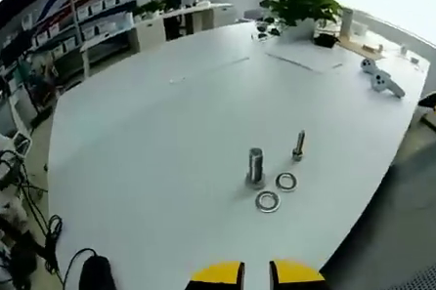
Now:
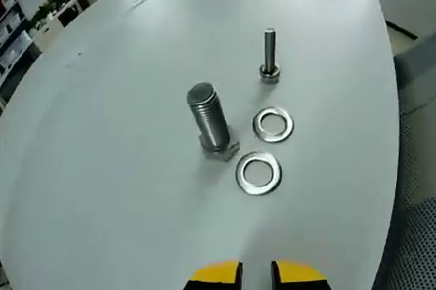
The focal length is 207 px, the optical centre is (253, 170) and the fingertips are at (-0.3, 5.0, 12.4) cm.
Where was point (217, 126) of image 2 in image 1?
[257, 171]
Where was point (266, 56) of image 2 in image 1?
[297, 144]
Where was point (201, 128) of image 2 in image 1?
[250, 168]
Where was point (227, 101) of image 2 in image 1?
[267, 161]
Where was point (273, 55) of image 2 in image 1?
[301, 145]
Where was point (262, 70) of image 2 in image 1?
[294, 151]
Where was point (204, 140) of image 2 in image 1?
[249, 175]
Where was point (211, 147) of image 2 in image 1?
[250, 180]
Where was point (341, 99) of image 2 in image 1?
[334, 182]
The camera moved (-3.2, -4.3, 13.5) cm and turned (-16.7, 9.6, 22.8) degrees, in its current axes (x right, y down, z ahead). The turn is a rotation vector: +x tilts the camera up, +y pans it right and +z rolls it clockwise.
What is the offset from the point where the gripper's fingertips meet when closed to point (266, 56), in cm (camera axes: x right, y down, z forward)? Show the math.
Same point in image 1: (297, 144)
Lens distortion: large, but it mostly cancels out here
Without the rotation = (297, 144) rotated by (16.7, -9.6, -22.8) degrees = (238, 71)
Disparity in x = 238 - 266 = -28 px
Pixels from centre = 238 - 253 = -15 px
Depth = (focal length * move right - pixels from centre * move ahead) / disparity = (207 * (-3.2) - (-15) * 13.5) / (-28) = (-662.4 - (-202.5)) / (-28) = -459.9 / (-28) = 16.4 cm
Right of the camera ≈ 1.1 cm
Down from the camera ≈ -10.2 cm
From the fingertips = (right, down, depth) - fingertips = (1.1, -10.2, 16.4) - (-0.3, 5.0, 12.4) = (1.4, -15.2, 4.0) cm
If I closed now, would that point be between the fingertips? no
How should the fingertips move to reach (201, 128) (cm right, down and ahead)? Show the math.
Same point in image 1: (250, 168)
Lens distortion: too large to triangulate
Depth ≈ 13.7 cm
Right of the camera = (x - centre x) * depth / focal length = (201 - 253) * 13.7 / 207 = -3.4 cm
Down from the camera = (y - centre y) * depth / focal length = (128 - 170) * 13.7 / 207 = -2.8 cm
From the fingertips = (right, down, depth) - fingertips = (-3.4, -2.8, 13.7) - (-0.3, 5.0, 12.4) = (-3.1, -7.8, 1.3) cm
If I closed now, would that point be between the fingertips? no
